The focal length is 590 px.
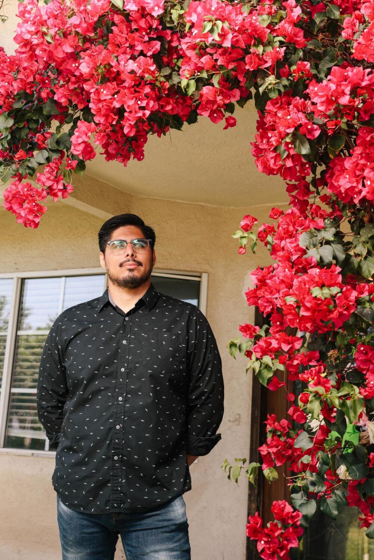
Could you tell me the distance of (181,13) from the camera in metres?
2.13

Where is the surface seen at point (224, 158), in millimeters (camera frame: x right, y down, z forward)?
(253, -816, 3982)

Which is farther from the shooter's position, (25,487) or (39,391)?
(25,487)

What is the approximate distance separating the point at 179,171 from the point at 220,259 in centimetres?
87

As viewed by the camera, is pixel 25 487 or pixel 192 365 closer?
pixel 192 365

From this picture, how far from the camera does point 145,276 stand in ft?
8.48

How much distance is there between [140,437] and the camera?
90.8 inches

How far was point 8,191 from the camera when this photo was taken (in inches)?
97.6

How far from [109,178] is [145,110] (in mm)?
2377

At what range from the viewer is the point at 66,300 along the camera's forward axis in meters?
5.09

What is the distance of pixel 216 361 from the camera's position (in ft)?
8.09

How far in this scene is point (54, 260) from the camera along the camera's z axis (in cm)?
515

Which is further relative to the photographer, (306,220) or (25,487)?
(25,487)

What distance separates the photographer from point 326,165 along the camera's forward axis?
2094 mm

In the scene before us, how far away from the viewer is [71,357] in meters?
2.51

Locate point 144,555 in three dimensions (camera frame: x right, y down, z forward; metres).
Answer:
(-0.16, 1.05, 2.26)

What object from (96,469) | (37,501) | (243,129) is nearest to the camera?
(96,469)

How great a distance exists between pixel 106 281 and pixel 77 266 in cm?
33

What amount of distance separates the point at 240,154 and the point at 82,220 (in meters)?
1.75

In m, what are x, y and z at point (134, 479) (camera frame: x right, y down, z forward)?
(-0.20, 0.77, 2.27)

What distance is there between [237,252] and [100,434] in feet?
8.56

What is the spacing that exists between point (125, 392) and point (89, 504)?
45 centimetres

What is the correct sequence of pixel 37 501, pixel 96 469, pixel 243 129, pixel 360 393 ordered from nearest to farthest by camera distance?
1. pixel 360 393
2. pixel 96 469
3. pixel 243 129
4. pixel 37 501
